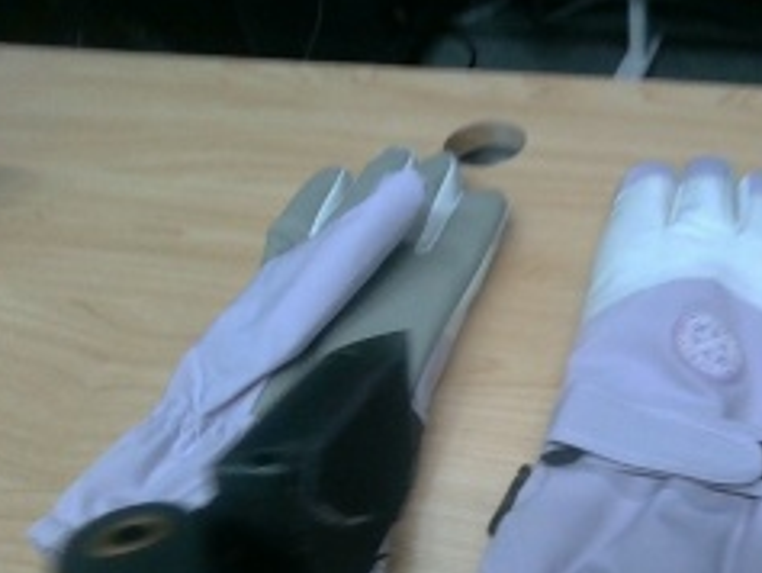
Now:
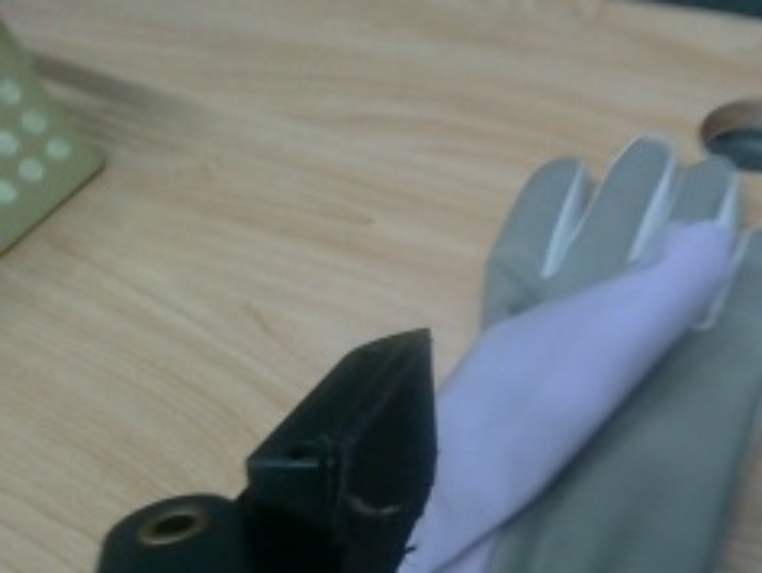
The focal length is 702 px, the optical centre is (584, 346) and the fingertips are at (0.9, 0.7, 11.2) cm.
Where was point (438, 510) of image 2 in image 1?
[215, 370]
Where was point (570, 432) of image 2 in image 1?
[315, 311]
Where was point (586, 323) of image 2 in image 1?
[323, 242]
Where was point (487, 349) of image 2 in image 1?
[260, 277]
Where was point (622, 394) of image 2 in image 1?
[353, 286]
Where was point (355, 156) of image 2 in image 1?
[170, 190]
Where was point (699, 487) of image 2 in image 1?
[412, 338]
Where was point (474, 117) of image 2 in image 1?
[270, 155]
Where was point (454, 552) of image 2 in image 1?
[231, 395]
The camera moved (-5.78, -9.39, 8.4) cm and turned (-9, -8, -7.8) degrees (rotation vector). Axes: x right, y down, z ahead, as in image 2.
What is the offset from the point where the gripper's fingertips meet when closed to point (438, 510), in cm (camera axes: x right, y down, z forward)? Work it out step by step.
In image 1: (215, 370)
Lens distortion: small
Corrected for the turn = (215, 370) rotated by (9, 8, 7.8) degrees = (336, 220)
Parallax in y = 220 - 510 = -290 px
Pixels from centre = 220 - 346 = -126 px
Depth = (focal length * move down - pixels from centre * move ahead) / parallax = (702 * (-9.39) - (-126) * 8.4) / (-290) = (-6591.78 - (-1058.4)) / (-290) = -5533.38 / (-290) = 19.1 cm
Right of the camera = (x - centre x) * depth / focal length = (438 - 584) * 19.1 / 702 = -4.0 cm
Down from the camera = (y - centre y) * depth / focal length = (510 - 346) * 19.1 / 702 = 4.5 cm
From the fingertips = (right, down, depth) - fingertips = (-4.0, 4.5, 19.1) - (0.9, 0.7, 11.2) = (-4.9, 3.8, 7.9) cm
Would the fingertips close on that exact spot? no
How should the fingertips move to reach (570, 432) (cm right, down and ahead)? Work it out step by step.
In image 1: (315, 311)
Lens distortion: small
Corrected for the turn = (315, 311) rotated by (9, 8, 7.8) degrees = (432, 173)
Parallax in y = 173 - 432 = -259 px
Pixels from centre = 173 - 346 = -173 px
Depth = (focal length * move down - pixels from centre * move ahead) / parallax = (702 * (-9.39) - (-173) * 8.4) / (-259) = (-6591.78 - (-1453.2)) / (-259) = -5138.58 / (-259) = 19.8 cm
Right of the camera = (x - centre x) * depth / focal length = (570 - 584) * 19.8 / 702 = -0.4 cm
Down from the camera = (y - centre y) * depth / focal length = (432 - 346) * 19.8 / 702 = 2.4 cm
From the fingertips = (right, down, depth) - fingertips = (-0.4, 2.4, 19.8) - (0.9, 0.7, 11.2) = (-1.3, 1.7, 8.6) cm
Would the fingertips close on that exact spot? no
